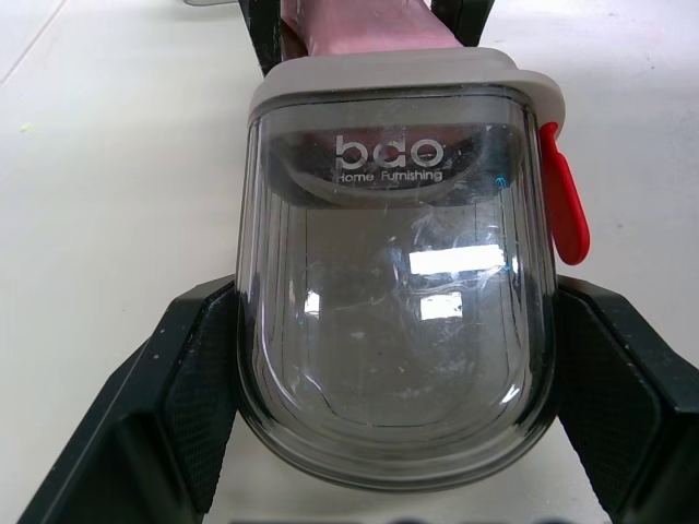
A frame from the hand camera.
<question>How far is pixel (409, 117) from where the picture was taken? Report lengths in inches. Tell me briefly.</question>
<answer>3.5 inches.</answer>
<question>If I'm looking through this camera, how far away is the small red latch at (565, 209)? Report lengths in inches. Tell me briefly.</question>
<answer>About 3.7 inches from the camera.</answer>
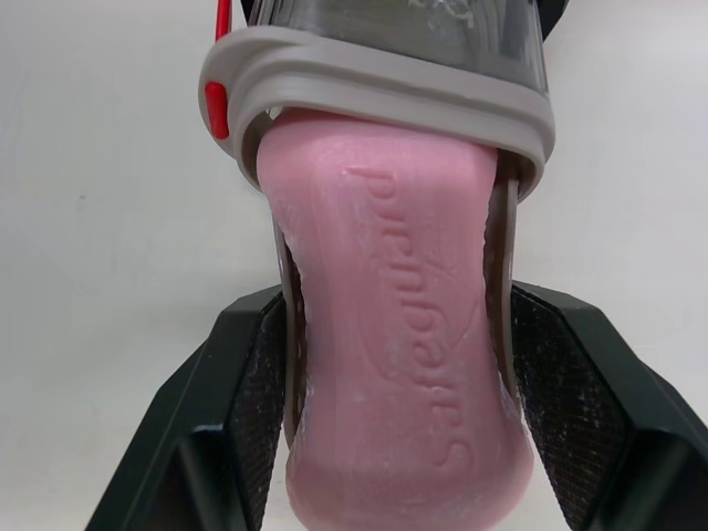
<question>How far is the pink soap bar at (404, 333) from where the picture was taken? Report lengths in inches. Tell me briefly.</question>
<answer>3.0 inches.</answer>
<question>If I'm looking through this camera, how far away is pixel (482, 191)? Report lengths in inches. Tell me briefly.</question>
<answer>About 3.1 inches from the camera.</answer>
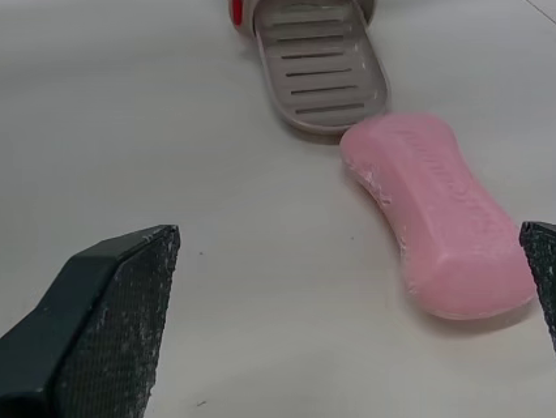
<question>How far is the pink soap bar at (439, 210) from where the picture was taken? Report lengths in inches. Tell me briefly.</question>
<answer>6.8 inches.</answer>
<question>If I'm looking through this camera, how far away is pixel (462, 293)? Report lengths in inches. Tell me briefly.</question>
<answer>About 6.3 inches from the camera.</answer>
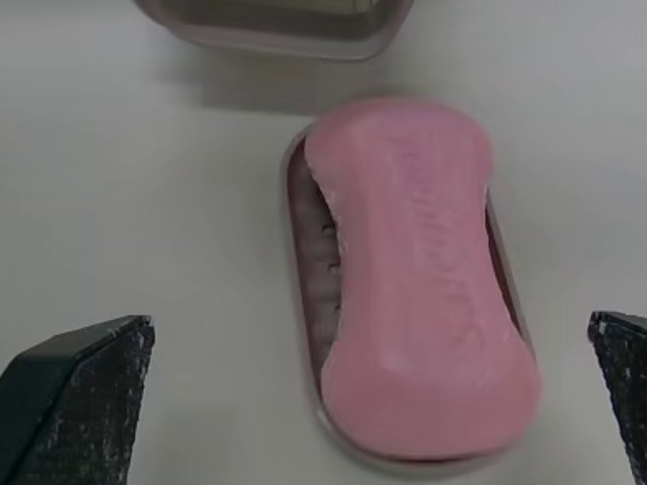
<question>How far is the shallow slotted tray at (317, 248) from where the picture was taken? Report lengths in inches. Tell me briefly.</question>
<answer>7.1 inches.</answer>
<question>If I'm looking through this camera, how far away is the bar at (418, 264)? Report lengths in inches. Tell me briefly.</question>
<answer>About 5.9 inches from the camera.</answer>
